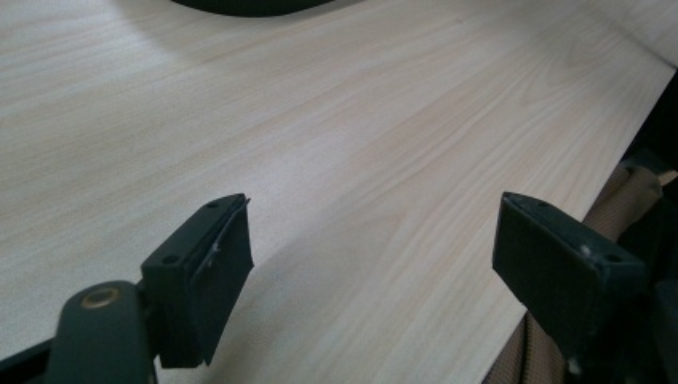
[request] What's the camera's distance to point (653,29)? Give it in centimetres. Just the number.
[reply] 37.1
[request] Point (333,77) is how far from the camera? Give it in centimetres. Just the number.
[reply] 19.5
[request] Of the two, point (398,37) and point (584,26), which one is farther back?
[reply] point (584,26)
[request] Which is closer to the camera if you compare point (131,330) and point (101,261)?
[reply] point (131,330)
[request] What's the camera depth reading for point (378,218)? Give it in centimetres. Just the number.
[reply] 15.9
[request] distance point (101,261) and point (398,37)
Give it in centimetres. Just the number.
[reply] 20.8
